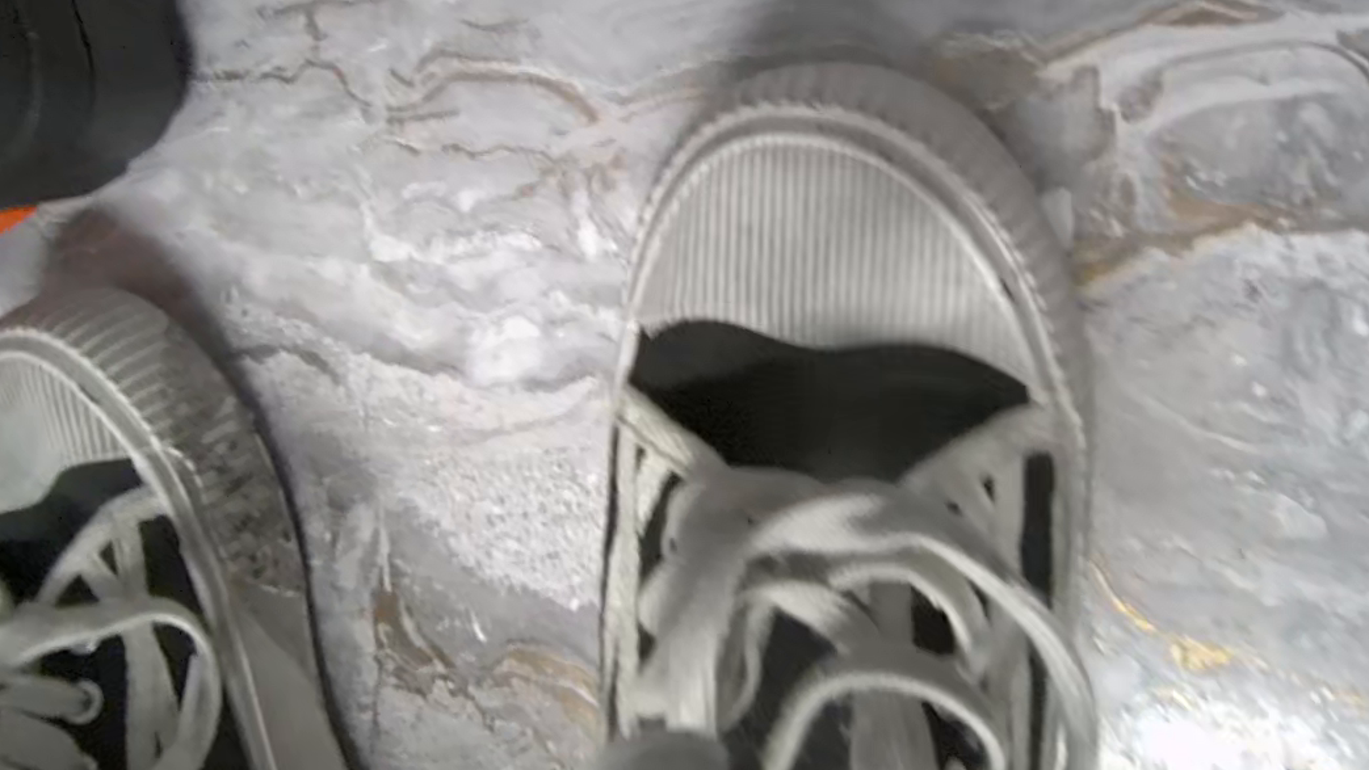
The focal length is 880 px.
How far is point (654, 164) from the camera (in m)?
0.212
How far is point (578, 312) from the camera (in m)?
0.222
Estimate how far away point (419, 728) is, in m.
0.250
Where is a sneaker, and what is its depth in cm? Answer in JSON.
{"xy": [845, 545], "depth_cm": 14.1}
